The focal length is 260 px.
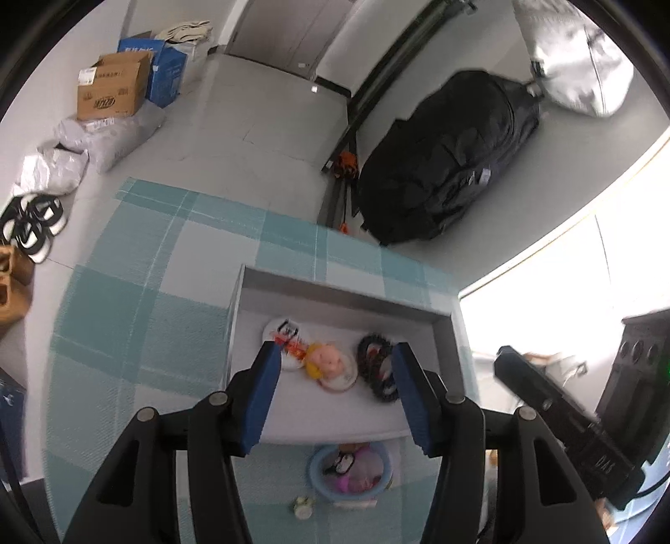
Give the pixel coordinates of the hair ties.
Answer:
[377,368]

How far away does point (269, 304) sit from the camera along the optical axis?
18.0 cm

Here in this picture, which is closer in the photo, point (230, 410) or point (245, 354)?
point (230, 410)

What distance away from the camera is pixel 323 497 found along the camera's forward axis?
0.471 ft

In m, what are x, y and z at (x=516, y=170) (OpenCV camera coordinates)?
(0.338, -0.215, 0.358)

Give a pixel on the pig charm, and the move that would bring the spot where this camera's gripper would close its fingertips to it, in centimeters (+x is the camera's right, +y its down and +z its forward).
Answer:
(327, 360), offset (-0.5, 1.9, 4.8)

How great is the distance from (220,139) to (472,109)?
94.1 centimetres

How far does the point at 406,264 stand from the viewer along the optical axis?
0.320 meters

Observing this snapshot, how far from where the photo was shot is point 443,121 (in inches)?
14.12

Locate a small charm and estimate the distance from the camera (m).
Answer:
[302, 506], 0.128 m

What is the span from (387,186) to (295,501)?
0.506 metres

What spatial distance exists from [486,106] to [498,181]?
159mm

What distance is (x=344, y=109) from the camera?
1.655 meters

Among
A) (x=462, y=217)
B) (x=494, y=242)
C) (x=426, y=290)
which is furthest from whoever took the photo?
(x=462, y=217)

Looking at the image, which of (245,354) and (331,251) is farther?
(331,251)

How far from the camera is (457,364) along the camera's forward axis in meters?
0.192

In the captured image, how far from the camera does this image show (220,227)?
0.702ft

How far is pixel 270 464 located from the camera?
142mm

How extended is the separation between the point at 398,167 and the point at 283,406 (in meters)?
0.449

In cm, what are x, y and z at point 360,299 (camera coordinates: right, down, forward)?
(1.8, 1.0, 18.2)
